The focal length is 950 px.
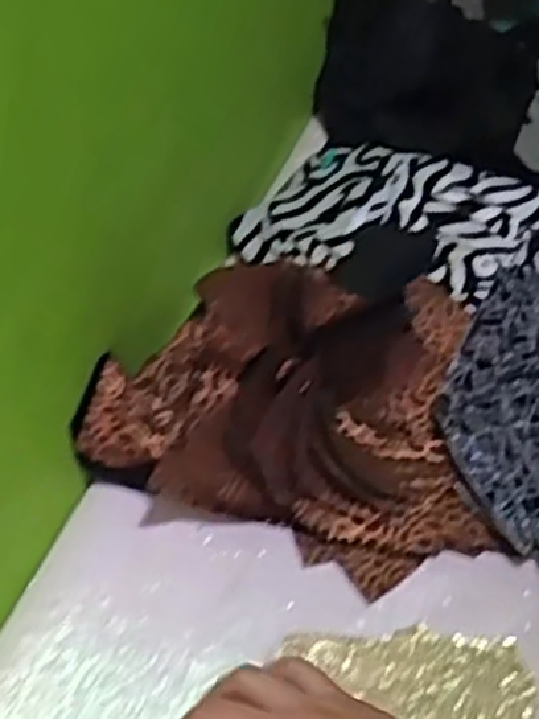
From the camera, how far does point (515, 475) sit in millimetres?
535

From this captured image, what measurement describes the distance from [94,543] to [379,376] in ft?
0.630

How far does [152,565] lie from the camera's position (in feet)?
1.771

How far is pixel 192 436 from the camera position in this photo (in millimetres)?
519

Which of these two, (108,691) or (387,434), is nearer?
(108,691)

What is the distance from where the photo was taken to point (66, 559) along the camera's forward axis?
54.4cm

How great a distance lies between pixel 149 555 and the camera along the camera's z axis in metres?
0.544

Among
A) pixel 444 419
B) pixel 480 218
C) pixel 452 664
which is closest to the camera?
pixel 452 664

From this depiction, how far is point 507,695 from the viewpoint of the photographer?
1.555 feet

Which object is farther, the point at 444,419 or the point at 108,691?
the point at 444,419

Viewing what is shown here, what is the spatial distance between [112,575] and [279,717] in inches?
6.26

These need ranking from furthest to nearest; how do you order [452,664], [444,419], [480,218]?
1. [480,218]
2. [444,419]
3. [452,664]

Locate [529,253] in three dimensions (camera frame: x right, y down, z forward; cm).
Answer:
(19.4, -8.0, 69.1)

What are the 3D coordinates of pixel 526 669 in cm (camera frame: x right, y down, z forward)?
(13.3, 16.0, 48.3)

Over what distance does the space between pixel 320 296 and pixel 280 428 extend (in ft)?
0.255

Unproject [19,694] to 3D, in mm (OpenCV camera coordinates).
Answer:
(-123, 166, 493)

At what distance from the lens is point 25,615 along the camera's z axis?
20.55 inches

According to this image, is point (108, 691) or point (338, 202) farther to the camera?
point (338, 202)

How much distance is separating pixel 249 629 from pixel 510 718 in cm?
14.3

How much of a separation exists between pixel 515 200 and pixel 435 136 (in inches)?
3.35

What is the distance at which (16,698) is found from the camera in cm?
49.2

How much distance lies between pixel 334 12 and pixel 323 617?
1.757ft

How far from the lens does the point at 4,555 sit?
1.713 feet
